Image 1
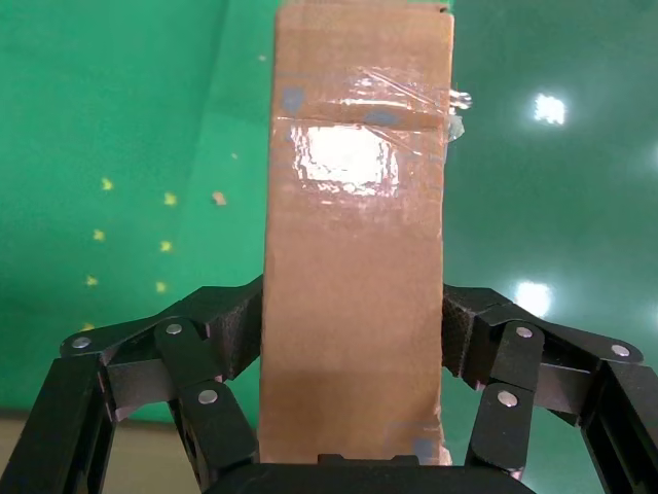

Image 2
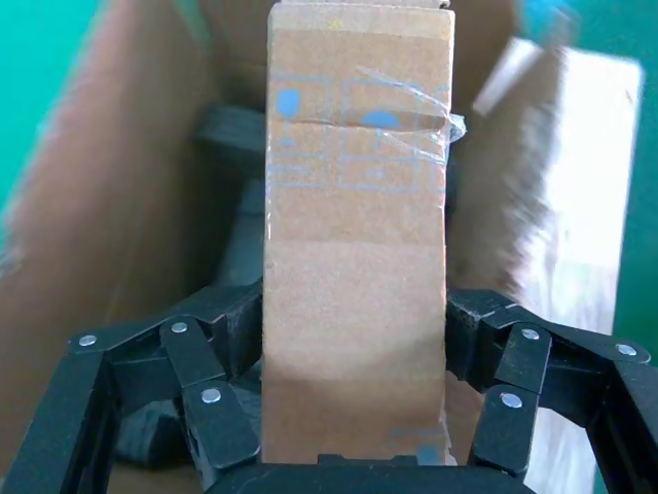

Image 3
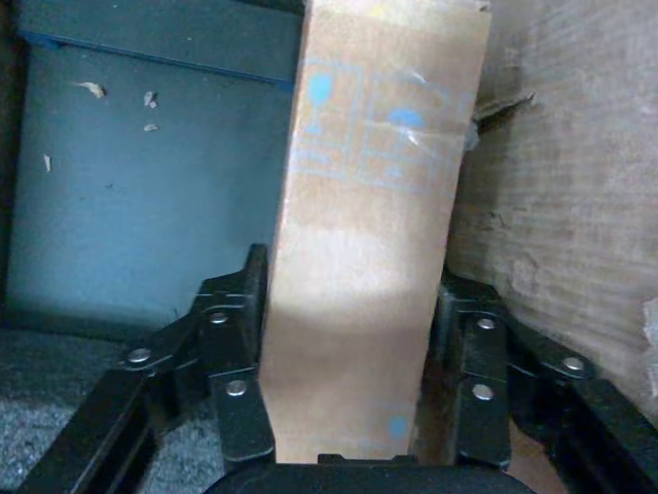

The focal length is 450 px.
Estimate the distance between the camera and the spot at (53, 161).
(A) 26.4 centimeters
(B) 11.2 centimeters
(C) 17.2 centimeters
A
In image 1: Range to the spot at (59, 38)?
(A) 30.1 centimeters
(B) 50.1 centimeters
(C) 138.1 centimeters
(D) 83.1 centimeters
B
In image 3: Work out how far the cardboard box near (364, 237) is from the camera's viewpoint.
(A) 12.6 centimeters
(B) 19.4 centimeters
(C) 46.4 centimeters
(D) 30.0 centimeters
A
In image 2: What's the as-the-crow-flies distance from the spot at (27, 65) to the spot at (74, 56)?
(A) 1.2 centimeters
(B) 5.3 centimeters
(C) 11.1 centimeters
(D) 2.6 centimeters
B
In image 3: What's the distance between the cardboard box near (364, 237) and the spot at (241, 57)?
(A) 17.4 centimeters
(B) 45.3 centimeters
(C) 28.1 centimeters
A
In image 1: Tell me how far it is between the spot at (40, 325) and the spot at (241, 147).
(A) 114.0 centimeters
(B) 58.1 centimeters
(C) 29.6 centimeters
C
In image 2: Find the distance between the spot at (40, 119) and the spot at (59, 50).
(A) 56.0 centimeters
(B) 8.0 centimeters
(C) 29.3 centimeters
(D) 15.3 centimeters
B
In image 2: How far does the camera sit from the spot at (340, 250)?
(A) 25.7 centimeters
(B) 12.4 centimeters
B
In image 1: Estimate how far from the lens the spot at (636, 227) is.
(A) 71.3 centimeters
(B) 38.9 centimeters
A
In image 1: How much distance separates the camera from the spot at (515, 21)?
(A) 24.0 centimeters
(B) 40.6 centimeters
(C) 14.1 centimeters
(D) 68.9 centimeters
D
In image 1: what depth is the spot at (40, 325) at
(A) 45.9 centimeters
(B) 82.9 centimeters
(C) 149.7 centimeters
A
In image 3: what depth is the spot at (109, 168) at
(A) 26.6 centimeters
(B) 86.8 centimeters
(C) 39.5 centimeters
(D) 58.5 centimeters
A
